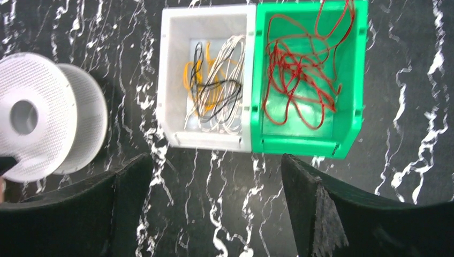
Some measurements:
**Question:** If a printed copy of the photo were rotated by 180 degrees twice, where would the white perforated spool disc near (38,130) be, left or right?
**Answer:** left

**Question:** A gripper heading camera-right to come level with the white perforated spool disc halts here. Which error is this, overshot or stopped short?
**Answer:** overshot

